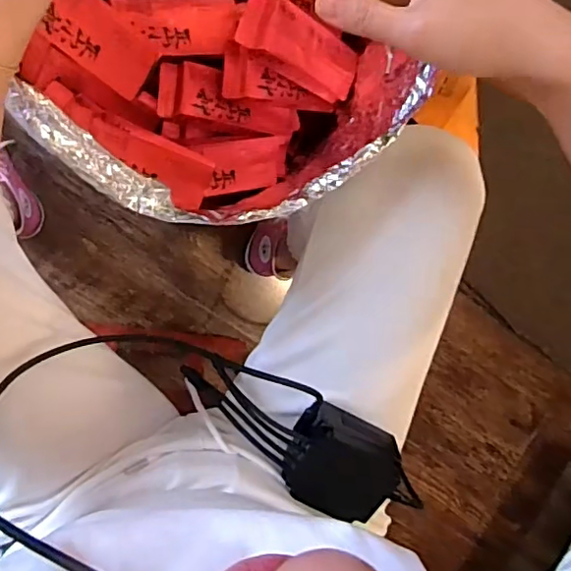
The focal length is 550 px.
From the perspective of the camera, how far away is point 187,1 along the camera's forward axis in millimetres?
493

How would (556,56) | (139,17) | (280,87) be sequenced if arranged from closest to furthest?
(556,56)
(139,17)
(280,87)

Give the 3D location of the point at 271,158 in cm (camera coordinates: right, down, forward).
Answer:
(-1.6, -13.2, 56.4)

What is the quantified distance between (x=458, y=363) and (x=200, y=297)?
51.5 centimetres

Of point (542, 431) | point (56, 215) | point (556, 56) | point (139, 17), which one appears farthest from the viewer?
point (542, 431)

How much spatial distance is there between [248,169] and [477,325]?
0.669 metres

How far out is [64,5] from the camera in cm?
44.0

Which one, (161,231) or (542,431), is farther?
(542,431)

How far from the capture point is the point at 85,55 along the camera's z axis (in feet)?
1.519

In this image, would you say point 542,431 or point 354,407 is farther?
point 542,431

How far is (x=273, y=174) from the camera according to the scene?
0.570 m

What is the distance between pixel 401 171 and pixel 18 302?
1.053 feet

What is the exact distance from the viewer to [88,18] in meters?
0.447

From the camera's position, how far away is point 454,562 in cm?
115.6

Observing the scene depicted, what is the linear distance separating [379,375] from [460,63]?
279mm

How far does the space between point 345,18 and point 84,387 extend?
36.4 centimetres

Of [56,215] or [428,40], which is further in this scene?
[56,215]

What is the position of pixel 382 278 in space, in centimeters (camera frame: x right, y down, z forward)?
(7.7, -0.7, 46.7)

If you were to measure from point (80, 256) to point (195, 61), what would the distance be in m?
0.413

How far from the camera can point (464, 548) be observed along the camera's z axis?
3.838ft

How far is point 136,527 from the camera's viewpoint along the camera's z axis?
0.295 metres

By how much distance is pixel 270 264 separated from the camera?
824 mm

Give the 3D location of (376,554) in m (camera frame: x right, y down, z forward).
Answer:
(0.043, 0.133, 0.288)
